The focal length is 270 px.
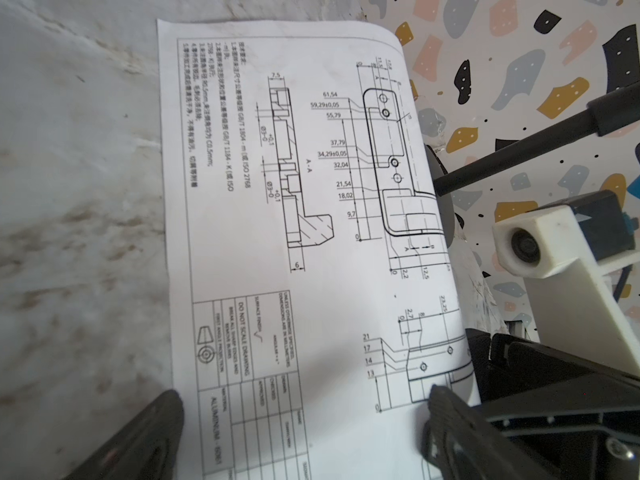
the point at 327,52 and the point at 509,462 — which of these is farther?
the point at 327,52

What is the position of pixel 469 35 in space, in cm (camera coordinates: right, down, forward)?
(17.0, -21.8, 32.9)

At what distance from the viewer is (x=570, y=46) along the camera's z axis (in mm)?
302

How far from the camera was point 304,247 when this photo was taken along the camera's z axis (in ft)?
0.380

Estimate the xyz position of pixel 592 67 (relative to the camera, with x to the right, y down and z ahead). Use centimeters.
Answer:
(27.6, -16.3, 30.1)

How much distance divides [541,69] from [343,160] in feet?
1.074

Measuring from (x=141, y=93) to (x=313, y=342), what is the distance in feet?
0.389

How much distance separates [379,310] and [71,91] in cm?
14.0

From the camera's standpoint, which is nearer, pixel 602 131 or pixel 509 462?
pixel 509 462

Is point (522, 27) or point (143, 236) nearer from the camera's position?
point (143, 236)

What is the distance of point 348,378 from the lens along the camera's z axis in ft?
0.351

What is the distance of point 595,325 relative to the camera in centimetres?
13.0

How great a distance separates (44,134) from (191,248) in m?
0.056

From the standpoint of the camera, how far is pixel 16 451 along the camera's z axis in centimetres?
6.2

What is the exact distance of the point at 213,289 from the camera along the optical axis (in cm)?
10.2

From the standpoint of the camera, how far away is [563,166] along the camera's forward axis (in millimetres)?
339

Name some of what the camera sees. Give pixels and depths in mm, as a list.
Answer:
- drawing sheet (300, 208): 119 mm

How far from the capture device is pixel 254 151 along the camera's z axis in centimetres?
12.0
